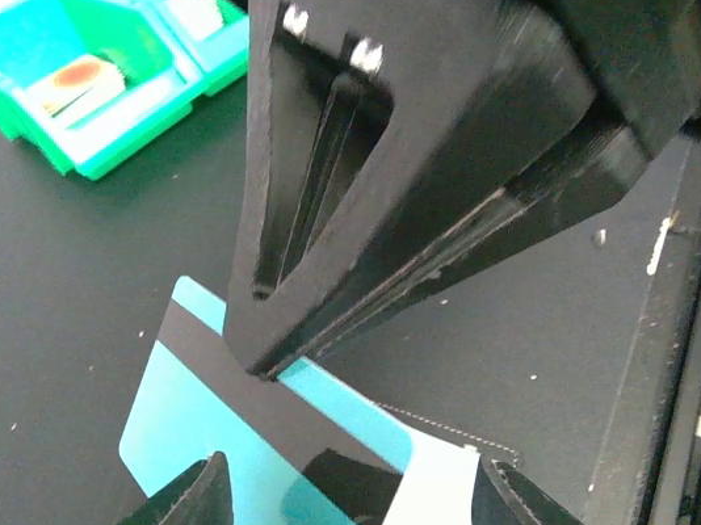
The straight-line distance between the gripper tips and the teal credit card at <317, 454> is 1 centimetre.
